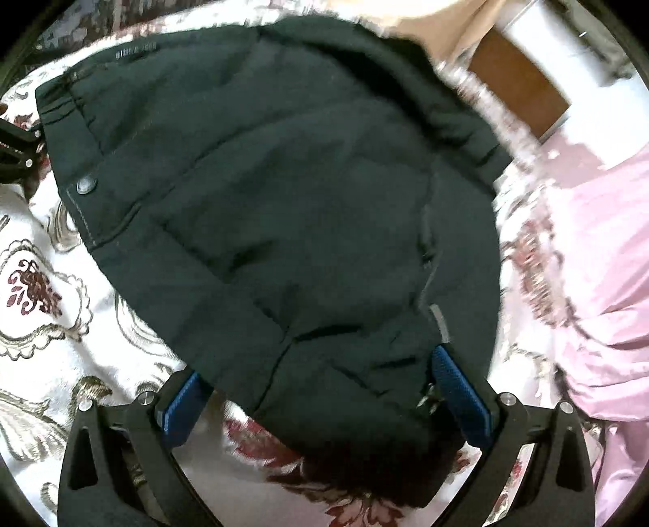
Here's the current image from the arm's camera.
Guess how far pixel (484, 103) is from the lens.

68 cm

